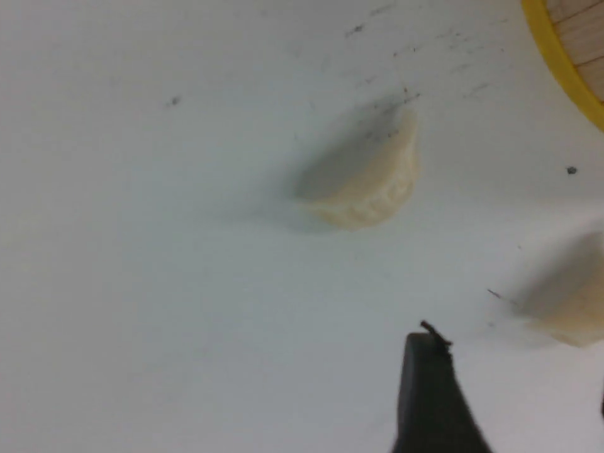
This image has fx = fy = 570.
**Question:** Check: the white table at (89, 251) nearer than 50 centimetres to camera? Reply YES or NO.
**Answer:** YES.

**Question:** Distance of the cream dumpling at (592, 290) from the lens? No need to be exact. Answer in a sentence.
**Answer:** The depth at the cream dumpling at (592, 290) is 24 centimetres.

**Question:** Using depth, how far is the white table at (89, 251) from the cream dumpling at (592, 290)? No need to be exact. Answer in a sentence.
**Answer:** Taking depth into account, the white table at (89, 251) and the cream dumpling at (592, 290) are 21 centimetres apart.

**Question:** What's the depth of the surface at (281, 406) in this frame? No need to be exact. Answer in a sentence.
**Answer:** The estimated depth of the surface at (281, 406) from the camera is 24 centimetres.

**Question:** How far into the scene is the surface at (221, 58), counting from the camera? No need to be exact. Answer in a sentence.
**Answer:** From the lens, the surface at (221, 58) is about 23 centimetres away.

